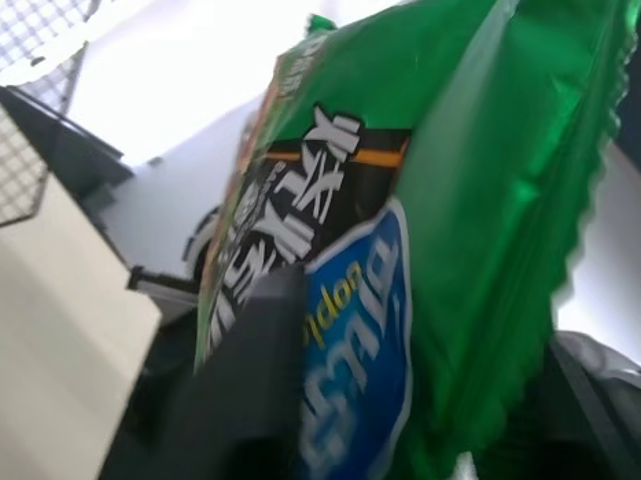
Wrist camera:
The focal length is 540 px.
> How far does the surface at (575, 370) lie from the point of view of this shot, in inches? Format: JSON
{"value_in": 2.7}
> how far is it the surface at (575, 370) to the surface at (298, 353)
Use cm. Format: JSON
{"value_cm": 3.5}
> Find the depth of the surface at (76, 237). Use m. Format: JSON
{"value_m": 0.672}
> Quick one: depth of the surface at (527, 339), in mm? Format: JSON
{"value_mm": 64}
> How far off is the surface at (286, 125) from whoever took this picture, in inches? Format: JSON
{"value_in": 5.5}
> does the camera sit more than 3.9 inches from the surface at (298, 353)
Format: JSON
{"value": false}
